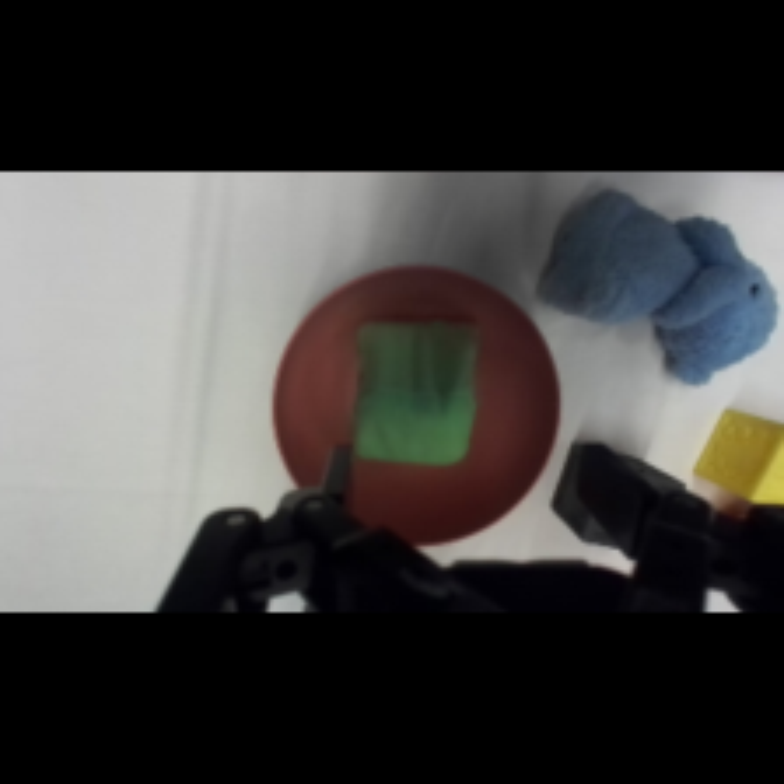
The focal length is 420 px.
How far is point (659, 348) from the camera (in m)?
0.314
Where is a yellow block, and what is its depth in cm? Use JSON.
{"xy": [743, 453], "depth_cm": 29.6}
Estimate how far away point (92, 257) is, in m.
0.291
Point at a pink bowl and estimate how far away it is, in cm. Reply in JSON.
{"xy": [505, 463], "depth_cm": 28.9}
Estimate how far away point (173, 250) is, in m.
0.292
